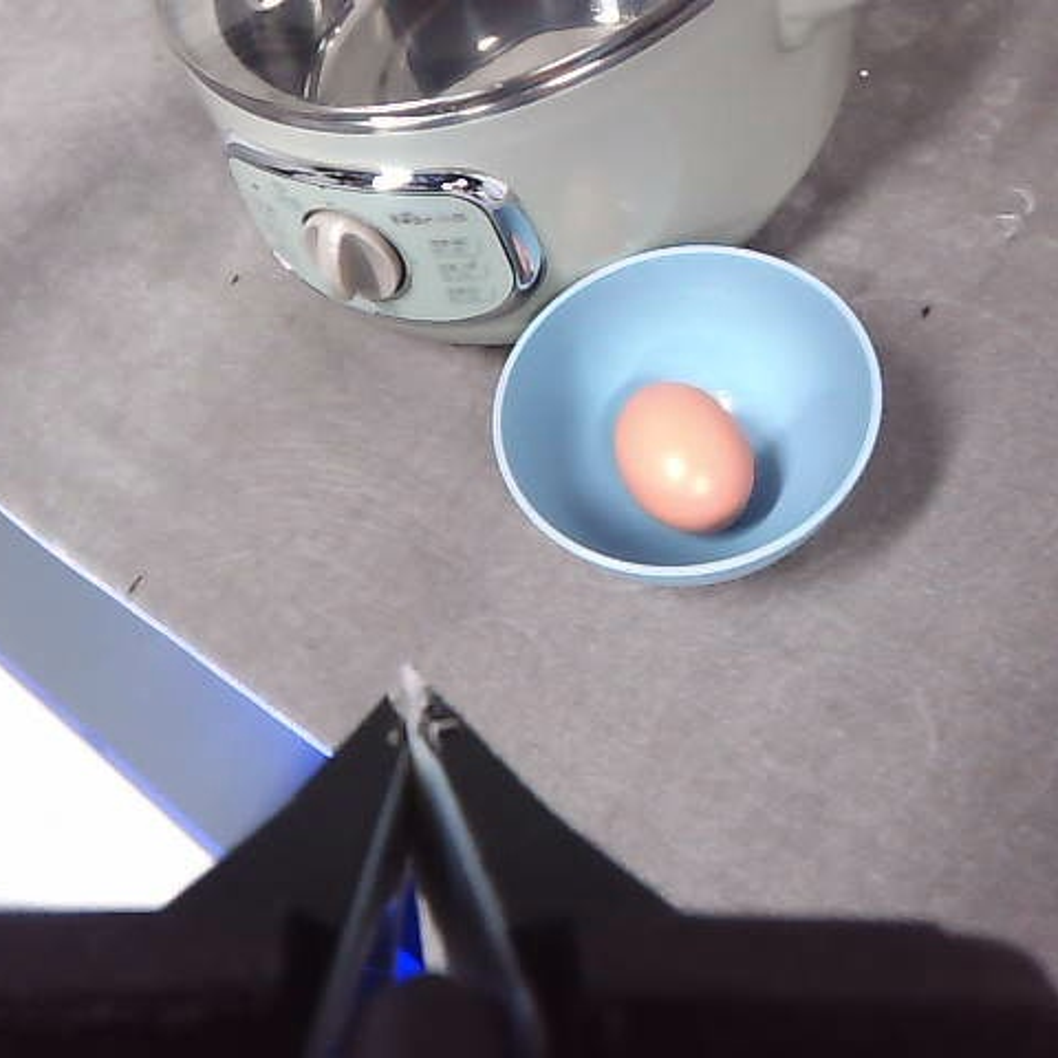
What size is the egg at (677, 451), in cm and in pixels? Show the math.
Real size ≈ 5.4 cm
Opposite edges: (628, 402), (740, 514)
Size in the image = √((740 - 628)² + (514 - 402)²) = 158 px
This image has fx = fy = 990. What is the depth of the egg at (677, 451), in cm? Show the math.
Depth = focal length · real size / size in the image = 990 · 5.4 / 158 = 33.8 cm
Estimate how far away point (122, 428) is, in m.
0.464
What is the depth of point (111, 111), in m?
0.562
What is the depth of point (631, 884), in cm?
8.4
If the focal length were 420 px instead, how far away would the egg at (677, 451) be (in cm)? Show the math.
Depth = focal length · real size / size in the image = 420 · 5.4 / 158 = 14.4 cm
